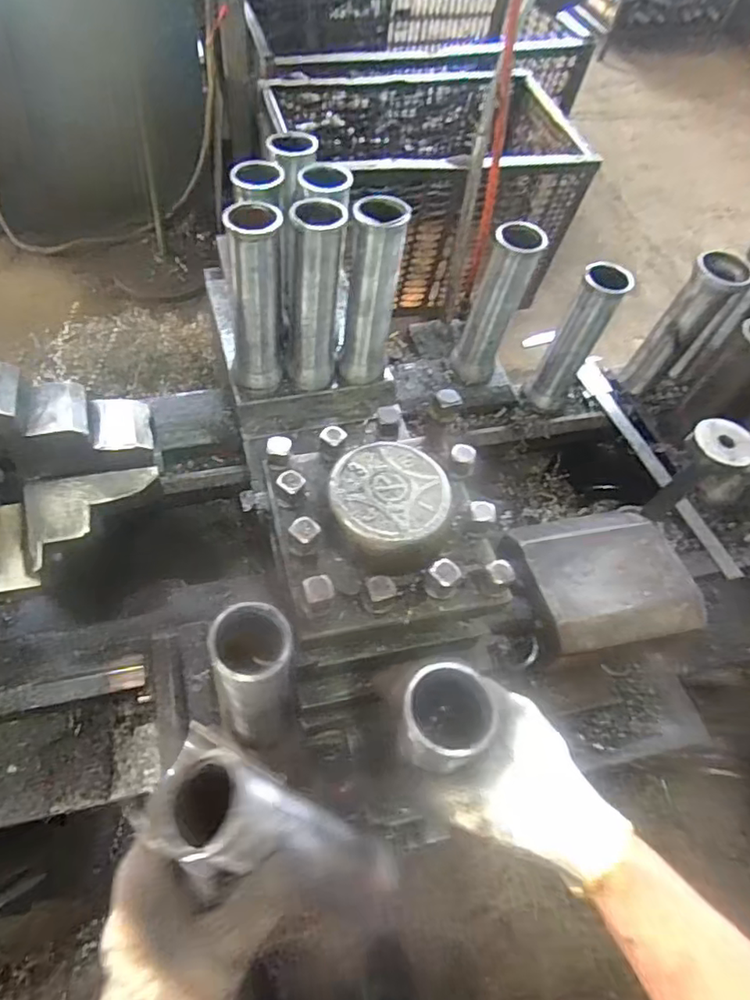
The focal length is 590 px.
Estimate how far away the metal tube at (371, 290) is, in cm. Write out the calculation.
Endpoints: (382, 195), (366, 384)
Actual size ≈ 19.7 cm
Size in pixels = √((382 - 366)² + (384 - 195)²) = 190 px
Distance from the camera = focal length × actual size / size in pixels = 590 × 19.7 / 190 = 61.2 cm
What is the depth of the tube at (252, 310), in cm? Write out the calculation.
Endpoints: (252, 201), (250, 395)
Actual size ≈ 19.6 cm
Size in pixels = √((252 - 250)² + (395 - 201)²) = 194 px
Distance from the camera = focal length × actual size / size in pixels = 590 × 19.6 / 194 = 59.6 cm
